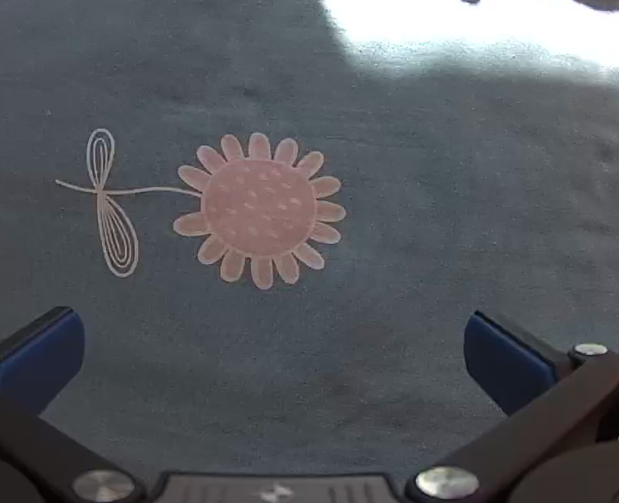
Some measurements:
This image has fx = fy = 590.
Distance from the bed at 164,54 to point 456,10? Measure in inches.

approximately 11.7 inches

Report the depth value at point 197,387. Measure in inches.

approximately 18.8 inches

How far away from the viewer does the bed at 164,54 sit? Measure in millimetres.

approximately 532 millimetres

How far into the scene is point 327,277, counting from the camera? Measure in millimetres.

approximately 494 millimetres

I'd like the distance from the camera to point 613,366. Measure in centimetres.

approximately 9.3 centimetres

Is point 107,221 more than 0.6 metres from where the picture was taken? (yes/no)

no

